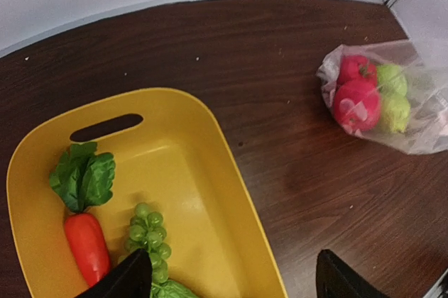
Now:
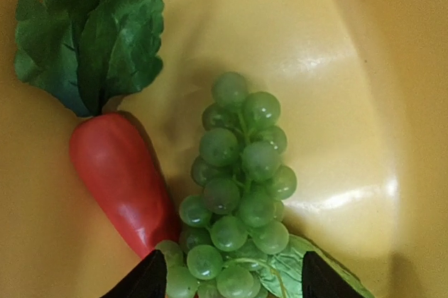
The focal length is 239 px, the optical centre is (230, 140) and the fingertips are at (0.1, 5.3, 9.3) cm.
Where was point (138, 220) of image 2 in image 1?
[96, 265]
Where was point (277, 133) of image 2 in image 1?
[161, 229]
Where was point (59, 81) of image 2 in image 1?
[65, 192]
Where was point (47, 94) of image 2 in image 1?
[56, 196]
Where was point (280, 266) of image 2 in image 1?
[167, 292]
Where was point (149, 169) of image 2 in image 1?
[103, 241]
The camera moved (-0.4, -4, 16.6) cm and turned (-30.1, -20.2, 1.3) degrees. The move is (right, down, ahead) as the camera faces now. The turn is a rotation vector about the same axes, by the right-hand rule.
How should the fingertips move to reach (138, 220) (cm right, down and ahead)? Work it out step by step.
Same point in image 1: (96, 265)
Lens distortion: too large to triangulate
Estimated depth ≈ 12.4 cm
Right of the camera ≈ -5.3 cm
Down from the camera ≈ 4.5 cm
Offset = (right, down, depth) − fingertips = (-5.3, 4.5, 12.4) − (0.1, 5.3, 9.3) = (-5.4, -0.8, 3.1) cm
Would closing now pinch that exact spot? no
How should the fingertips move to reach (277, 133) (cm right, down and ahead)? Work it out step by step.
Same point in image 1: (161, 229)
Lens distortion: too large to triangulate
Estimated depth ≈ 11.6 cm
Right of the camera = (x − centre x) × depth ÷ focal length = (277 − 230) × 11.6 ÷ 239 = 2.3 cm
Down from the camera = (y − centre y) × depth ÷ focal length = (133 − 140) × 11.6 ÷ 239 = -0.3 cm
Offset = (right, down, depth) − fingertips = (2.3, -0.3, 11.6) − (0.1, 5.3, 9.3) = (2.2, -5.6, 2.3) cm
Would closing now pinch that exact spot? no
